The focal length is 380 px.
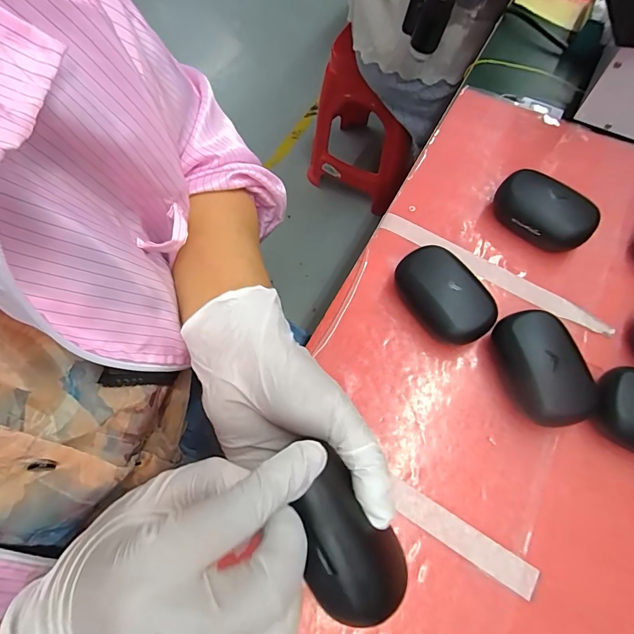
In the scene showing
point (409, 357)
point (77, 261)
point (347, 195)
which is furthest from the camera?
point (347, 195)

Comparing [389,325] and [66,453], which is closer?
[66,453]

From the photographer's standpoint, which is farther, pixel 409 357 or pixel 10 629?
pixel 409 357

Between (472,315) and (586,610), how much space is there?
0.659 ft

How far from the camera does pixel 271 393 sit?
195mm

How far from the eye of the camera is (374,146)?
4.852 feet

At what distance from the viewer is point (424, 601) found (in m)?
0.245

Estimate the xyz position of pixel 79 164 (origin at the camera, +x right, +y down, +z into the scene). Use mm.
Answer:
(-107, -68, 172)

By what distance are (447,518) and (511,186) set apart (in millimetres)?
279

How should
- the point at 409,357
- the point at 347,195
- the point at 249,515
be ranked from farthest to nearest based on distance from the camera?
1. the point at 347,195
2. the point at 409,357
3. the point at 249,515

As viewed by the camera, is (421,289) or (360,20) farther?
(360,20)

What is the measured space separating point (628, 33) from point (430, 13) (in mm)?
213

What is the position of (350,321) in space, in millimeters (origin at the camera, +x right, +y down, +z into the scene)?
(29, 4, 328)

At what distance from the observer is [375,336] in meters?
0.320

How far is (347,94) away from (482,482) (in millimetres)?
1036

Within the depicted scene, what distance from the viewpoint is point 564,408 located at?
263 millimetres

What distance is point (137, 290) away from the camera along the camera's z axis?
7.79 inches

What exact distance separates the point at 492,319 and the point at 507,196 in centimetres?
12.5

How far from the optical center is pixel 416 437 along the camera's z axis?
0.285 m

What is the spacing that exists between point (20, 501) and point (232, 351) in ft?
0.381

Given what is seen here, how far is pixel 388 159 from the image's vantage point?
114.4cm

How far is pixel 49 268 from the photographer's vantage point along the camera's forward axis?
0.533ft

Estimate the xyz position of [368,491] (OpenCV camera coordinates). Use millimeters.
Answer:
(25, 84, 184)
